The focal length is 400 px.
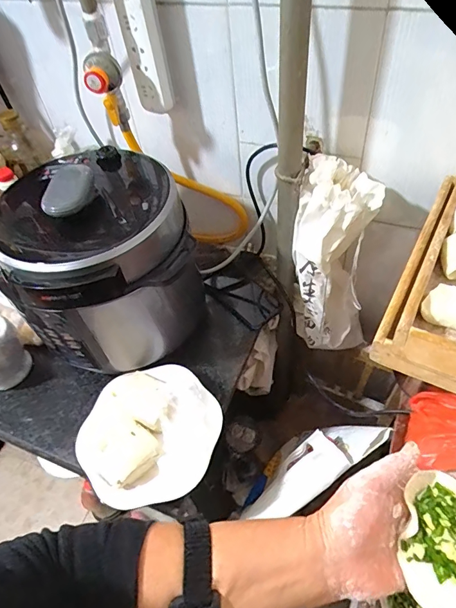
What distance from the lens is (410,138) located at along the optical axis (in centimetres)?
56.9

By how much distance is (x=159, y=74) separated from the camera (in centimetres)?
57.8

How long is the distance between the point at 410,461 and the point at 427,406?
0.629 ft

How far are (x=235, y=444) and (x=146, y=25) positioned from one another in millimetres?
765

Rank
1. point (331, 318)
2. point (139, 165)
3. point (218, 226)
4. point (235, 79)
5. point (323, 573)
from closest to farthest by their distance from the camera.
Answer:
1. point (323, 573)
2. point (235, 79)
3. point (139, 165)
4. point (331, 318)
5. point (218, 226)

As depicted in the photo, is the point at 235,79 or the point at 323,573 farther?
the point at 235,79

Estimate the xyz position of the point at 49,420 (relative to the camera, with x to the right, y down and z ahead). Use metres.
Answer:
(-0.284, 0.185, 0.655)

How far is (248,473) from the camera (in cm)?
91.8

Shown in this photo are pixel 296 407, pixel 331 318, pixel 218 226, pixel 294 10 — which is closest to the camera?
pixel 294 10

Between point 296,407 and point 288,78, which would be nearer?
point 288,78

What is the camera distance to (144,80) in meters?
0.59

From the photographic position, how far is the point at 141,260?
21.05 inches

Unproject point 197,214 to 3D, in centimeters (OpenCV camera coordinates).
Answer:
(-6.8, -19.8, 89.2)

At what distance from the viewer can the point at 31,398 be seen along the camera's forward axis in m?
0.69

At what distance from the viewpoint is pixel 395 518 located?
0.33m

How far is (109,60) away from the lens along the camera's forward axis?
0.51 m

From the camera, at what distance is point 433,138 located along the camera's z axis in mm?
574

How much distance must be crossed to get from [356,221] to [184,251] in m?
0.25

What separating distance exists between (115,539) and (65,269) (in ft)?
0.98

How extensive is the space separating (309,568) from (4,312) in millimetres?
658

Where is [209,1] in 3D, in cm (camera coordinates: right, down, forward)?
(-2.5, -40.4, 53.2)

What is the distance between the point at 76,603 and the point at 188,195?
70.2 centimetres
